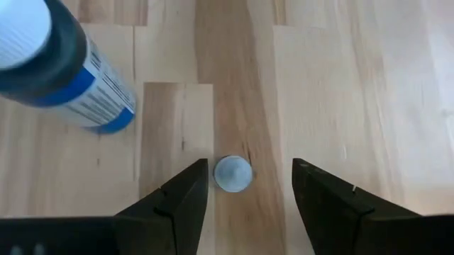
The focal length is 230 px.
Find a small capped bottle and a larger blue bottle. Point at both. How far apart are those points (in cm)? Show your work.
Small capped bottle: pixel (233, 173), depth ≈ 13.5 cm
Larger blue bottle: pixel (67, 71), depth ≈ 6.9 cm
Difference in the image plane ≈ 6.7 cm
Depth difference = 13.5 - 6.9 = 6.6 cm
Distance = sqrt(difference in the image plane^2 + depth difference^2) = sqrt(6.7^2 + 6.6^2) = 9.4 cm
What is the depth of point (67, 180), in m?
0.126
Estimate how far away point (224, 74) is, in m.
0.150
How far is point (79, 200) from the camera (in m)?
0.125
